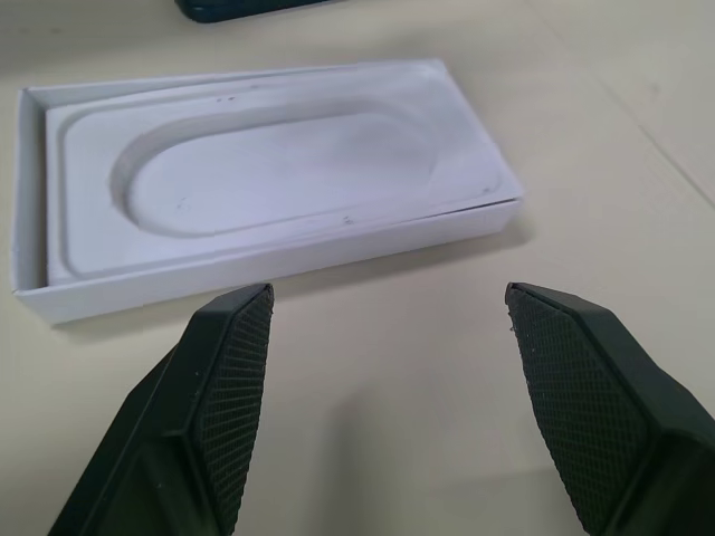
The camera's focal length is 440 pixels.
Calculate the distance from the surface at (289, 270) to the white insert at (268, 168). (in m) A rough figure will do. Format: JSON
Answer: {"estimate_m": 0.05}
what depth is the surface at (289, 270) at
(in m) A rough figure will do. Format: JSON
Answer: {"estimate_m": 0.16}
How far from the surface at (53, 214) is the surface at (187, 341)? (in m) A rough figure will do. Format: JSON
Answer: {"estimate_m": 0.12}
does the surface at (334, 470) sit closer to the lens than the surface at (187, 341) does
Format: JSON
Answer: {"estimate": false}
